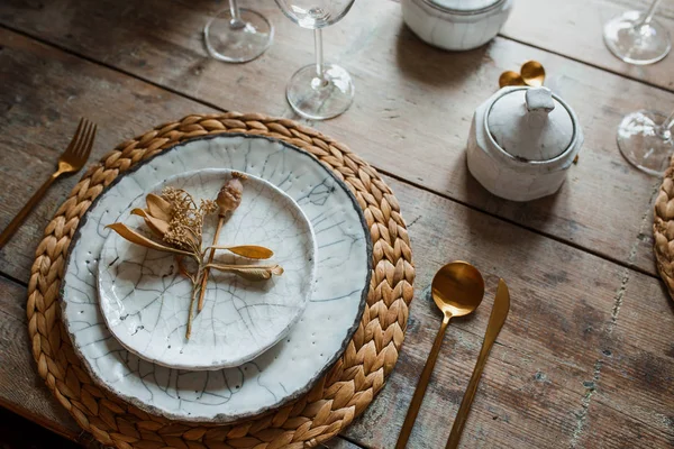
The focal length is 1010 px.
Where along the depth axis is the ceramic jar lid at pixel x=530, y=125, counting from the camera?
around 0.929m

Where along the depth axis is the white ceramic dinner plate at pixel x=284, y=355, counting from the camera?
around 0.868m

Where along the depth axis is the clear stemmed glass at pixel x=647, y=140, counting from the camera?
around 1.040m

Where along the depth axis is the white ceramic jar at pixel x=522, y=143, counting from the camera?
around 0.936m

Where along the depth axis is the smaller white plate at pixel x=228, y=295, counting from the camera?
around 0.886m

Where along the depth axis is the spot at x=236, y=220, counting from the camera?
around 0.918m

